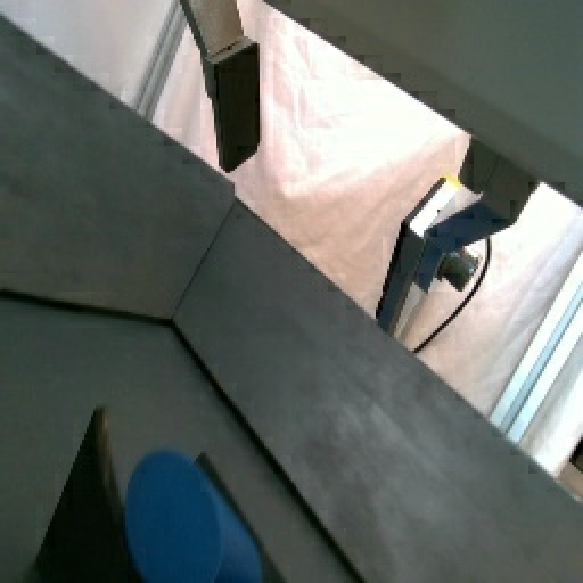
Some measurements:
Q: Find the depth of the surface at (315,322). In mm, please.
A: 477
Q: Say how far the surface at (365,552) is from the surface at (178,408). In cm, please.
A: 21
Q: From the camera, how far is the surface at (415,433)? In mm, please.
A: 391
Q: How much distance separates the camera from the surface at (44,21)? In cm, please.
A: 77
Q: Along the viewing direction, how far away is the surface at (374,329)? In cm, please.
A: 47
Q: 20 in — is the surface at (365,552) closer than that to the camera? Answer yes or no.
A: Yes
